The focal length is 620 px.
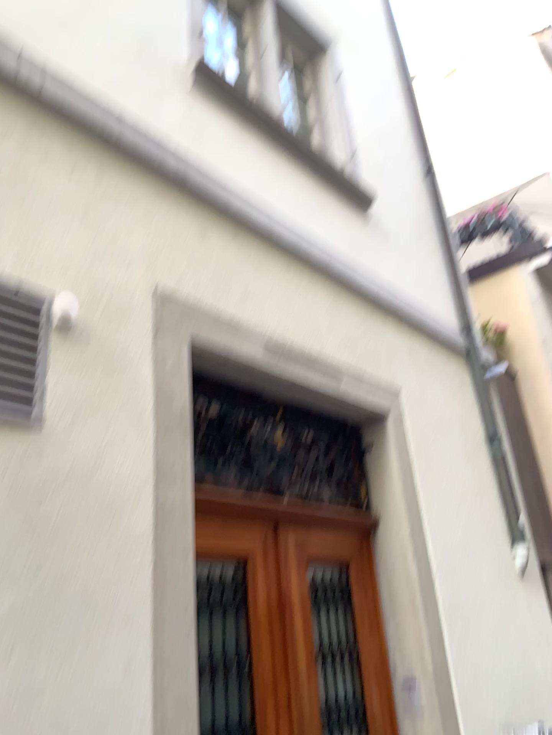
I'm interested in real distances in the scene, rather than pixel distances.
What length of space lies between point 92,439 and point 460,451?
3.13 metres

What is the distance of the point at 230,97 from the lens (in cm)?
369

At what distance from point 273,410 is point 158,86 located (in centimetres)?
181

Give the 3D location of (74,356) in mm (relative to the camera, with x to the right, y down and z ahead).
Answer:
(-728, -34, 2215)

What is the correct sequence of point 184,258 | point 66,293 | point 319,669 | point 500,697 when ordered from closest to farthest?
point 66,293 → point 184,258 → point 319,669 → point 500,697

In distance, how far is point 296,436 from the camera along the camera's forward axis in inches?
136

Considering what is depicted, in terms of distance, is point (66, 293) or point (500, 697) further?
point (500, 697)

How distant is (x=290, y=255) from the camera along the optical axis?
3598 millimetres

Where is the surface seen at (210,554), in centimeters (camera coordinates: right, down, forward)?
(-30, 86, 279)

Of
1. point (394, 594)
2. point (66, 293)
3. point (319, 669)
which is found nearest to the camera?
point (66, 293)

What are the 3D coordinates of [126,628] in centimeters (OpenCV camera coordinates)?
(-49, 86, 200)

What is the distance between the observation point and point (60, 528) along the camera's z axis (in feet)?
6.37

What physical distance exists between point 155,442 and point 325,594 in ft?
4.94

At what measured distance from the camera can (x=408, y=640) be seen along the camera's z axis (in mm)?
3312

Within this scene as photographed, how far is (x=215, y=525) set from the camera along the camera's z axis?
282 centimetres

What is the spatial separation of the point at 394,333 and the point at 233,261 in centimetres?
161

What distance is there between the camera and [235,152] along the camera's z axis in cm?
355

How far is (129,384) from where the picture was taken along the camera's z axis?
2369 mm

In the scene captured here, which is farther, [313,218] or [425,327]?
[425,327]

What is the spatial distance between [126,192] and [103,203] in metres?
0.17

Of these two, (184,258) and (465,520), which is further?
(465,520)

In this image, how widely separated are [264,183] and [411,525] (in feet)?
7.20

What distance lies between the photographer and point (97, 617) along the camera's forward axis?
6.36 ft
